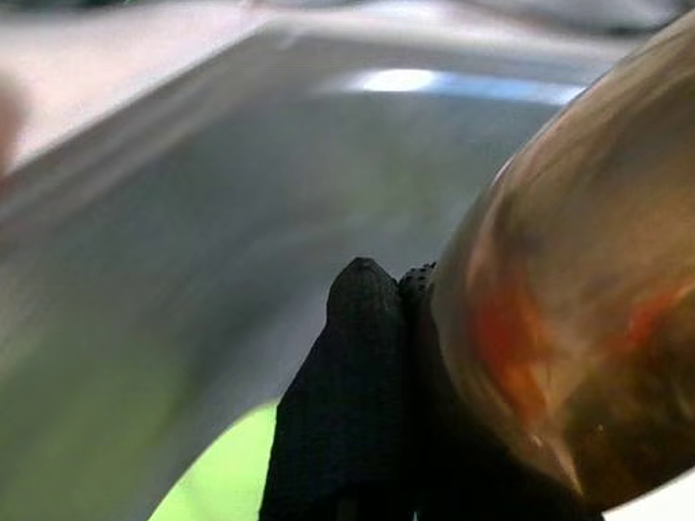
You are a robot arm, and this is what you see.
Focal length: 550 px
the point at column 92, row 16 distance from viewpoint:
35.6 centimeters
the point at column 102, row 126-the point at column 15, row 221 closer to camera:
the point at column 15, row 221
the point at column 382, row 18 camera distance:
31.8 centimeters
